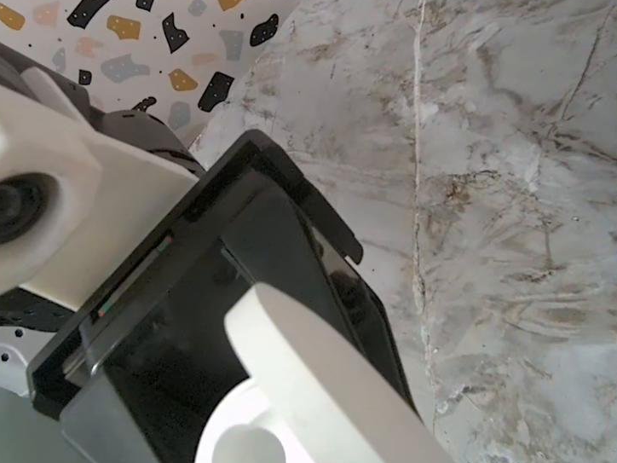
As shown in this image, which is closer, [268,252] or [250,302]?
[250,302]

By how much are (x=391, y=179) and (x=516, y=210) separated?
0.369ft

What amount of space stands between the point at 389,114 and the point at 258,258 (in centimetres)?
39.8

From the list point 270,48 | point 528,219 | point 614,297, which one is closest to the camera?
point 614,297

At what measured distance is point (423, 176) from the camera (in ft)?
1.56

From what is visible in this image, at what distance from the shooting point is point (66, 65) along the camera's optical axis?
2.131 ft

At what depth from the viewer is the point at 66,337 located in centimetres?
16.7

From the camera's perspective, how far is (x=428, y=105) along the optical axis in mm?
498

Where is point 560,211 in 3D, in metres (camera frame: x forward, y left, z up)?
(0.400, -0.168, 0.015)

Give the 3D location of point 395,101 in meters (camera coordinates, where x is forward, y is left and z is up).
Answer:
(0.521, -0.078, 0.112)

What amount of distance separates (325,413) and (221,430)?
4.9 cm

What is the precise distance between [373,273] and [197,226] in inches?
12.96

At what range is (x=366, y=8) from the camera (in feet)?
1.93

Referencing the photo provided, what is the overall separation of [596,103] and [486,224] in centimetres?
10.8

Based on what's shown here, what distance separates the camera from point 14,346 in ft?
1.27

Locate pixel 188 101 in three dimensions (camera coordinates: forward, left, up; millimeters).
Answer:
(750, 164, 166)

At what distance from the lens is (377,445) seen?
8.8 cm

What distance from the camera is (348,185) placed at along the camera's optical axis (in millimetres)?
523

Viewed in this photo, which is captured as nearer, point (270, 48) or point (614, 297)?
point (614, 297)

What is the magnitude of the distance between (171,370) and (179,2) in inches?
23.56

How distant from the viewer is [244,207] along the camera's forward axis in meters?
0.16

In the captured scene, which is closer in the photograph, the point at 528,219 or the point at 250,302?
the point at 250,302

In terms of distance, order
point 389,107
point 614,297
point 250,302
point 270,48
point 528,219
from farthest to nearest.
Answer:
point 270,48 → point 389,107 → point 528,219 → point 614,297 → point 250,302
